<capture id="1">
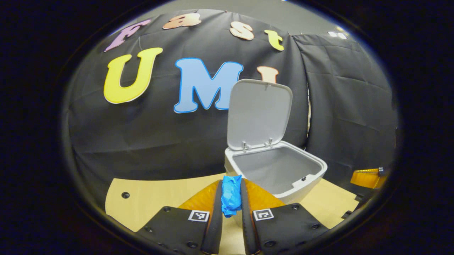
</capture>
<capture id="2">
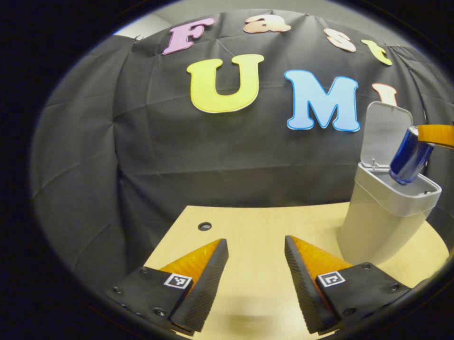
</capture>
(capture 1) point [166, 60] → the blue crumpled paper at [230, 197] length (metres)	0.62
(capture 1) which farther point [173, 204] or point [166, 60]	point [166, 60]
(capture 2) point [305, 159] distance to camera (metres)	0.57
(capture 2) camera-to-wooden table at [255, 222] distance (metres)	0.54
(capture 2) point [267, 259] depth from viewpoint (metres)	0.35
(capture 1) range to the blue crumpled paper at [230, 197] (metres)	0.10
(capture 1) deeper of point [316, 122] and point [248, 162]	point [316, 122]
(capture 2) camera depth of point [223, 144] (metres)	0.63
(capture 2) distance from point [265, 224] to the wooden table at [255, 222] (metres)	0.04
